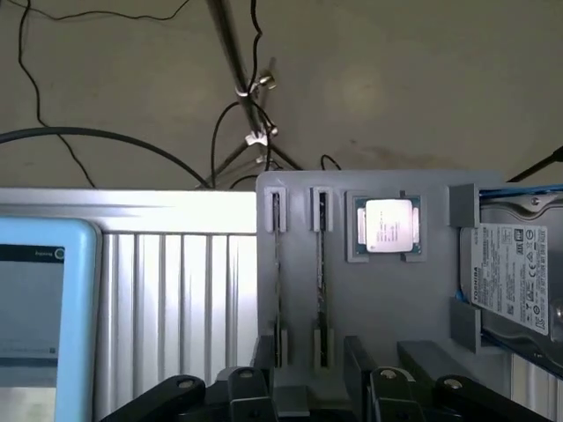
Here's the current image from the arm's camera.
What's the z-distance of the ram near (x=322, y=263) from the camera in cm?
Seen from the camera, the ram near (x=322, y=263) lies at a depth of 28.0 cm.

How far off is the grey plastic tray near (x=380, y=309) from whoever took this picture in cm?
The grey plastic tray near (x=380, y=309) has a depth from the camera of 28.8 cm.

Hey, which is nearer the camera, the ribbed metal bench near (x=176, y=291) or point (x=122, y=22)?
Of point (x=122, y=22) and the ribbed metal bench near (x=176, y=291), the one nearer the lens is the ribbed metal bench near (x=176, y=291).

